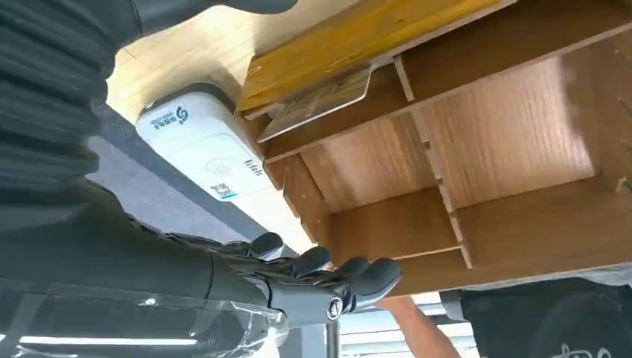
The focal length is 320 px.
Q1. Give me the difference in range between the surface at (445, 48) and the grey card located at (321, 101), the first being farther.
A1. About 3.1 centimetres.

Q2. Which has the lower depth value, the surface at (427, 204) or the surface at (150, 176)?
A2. The surface at (427, 204), I think.

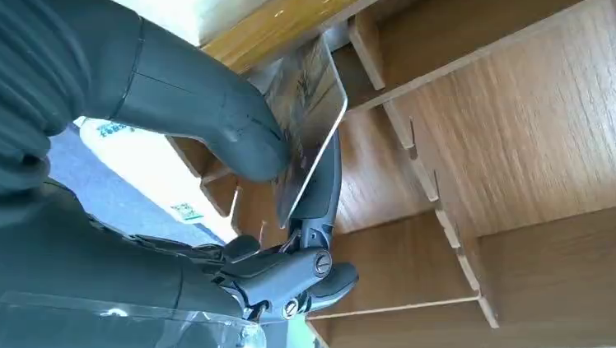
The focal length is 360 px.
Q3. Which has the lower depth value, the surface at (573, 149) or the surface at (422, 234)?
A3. The surface at (573, 149), I think.

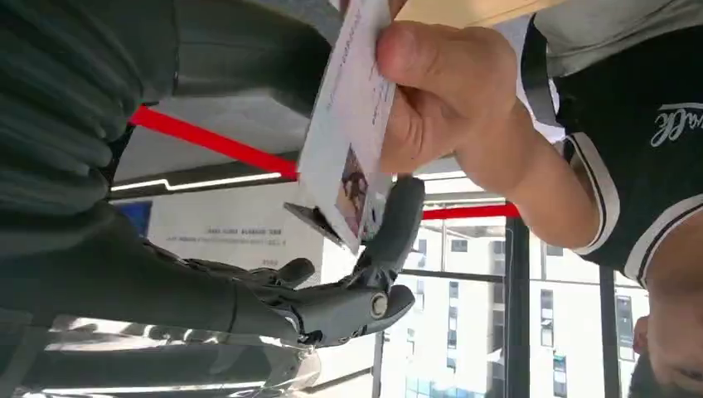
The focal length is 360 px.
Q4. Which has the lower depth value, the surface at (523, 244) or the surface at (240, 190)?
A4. The surface at (523, 244), I think.

